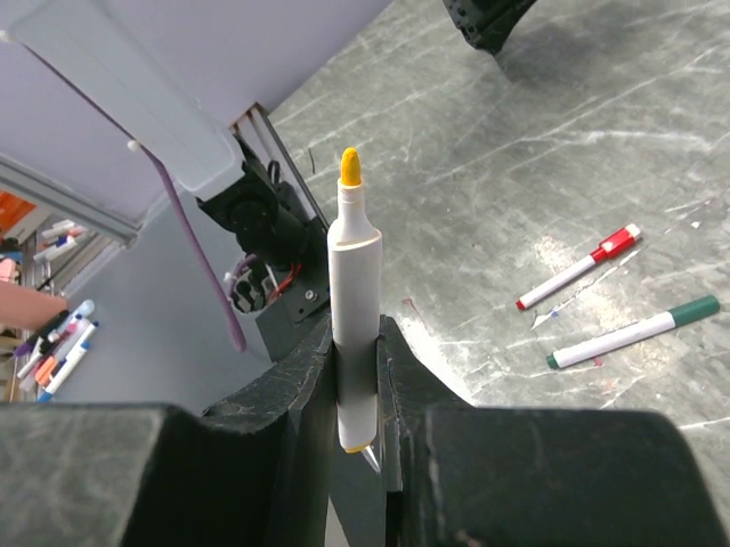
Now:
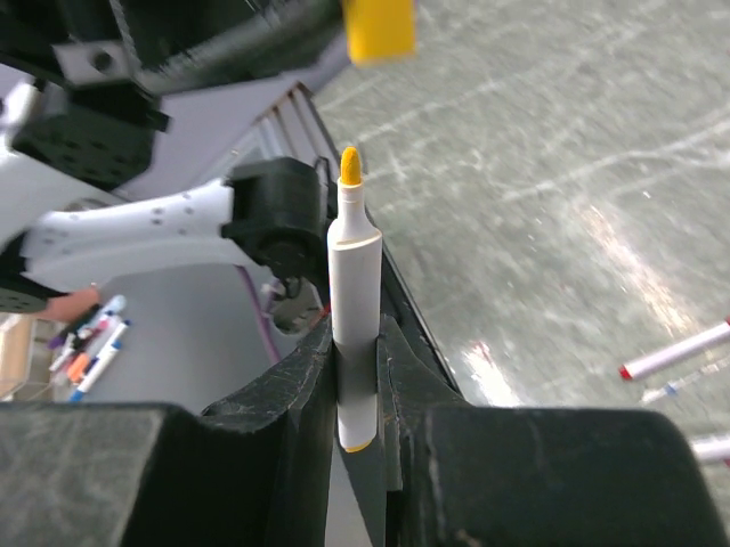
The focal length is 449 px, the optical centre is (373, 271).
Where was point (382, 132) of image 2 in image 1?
[328, 139]
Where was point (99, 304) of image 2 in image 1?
[68, 311]
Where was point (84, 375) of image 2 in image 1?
[52, 377]
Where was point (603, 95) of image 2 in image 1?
[501, 97]
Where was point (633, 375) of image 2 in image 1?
[526, 305]
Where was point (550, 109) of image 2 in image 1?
[461, 111]
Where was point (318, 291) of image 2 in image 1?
[274, 271]
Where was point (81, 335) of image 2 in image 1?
[50, 339]
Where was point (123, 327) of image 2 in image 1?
[92, 328]
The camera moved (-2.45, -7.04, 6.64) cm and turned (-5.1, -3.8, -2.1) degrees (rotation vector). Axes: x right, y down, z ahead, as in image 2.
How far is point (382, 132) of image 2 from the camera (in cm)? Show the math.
Same point in image 1: (328, 139)
Lens distortion: small
Without the rotation = (328, 139) rotated by (5.1, 3.8, 2.1) degrees = (363, 94)
Disparity in y = 94 - 132 = -38 px
Pixels from centre = 94 - 271 = -177 px
Depth = (focal length × move down - pixels from centre × move ahead) / disparity = (449 × (-7.04) - (-177) × 6.64) / (-38) = (-3160.96 - (-1175.28)) / (-38) = -1985.68 / (-38) = 52.3 cm
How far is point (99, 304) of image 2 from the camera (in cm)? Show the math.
Same point in image 1: (68, 311)
Lens distortion: small
Without the rotation = (68, 311) rotated by (5.1, 3.8, 2.1) degrees = (110, 260)
Disparity in y = 260 - 304 = -44 px
Pixels from centre = 260 - 271 = -11 px
Depth = (focal length × move down - pixels from centre × move ahead) / disparity = (449 × (-7.04) - (-11) × 6.64) / (-44) = (-3160.96 - (-73.04)) / (-44) = -3087.92 / (-44) = 70.2 cm
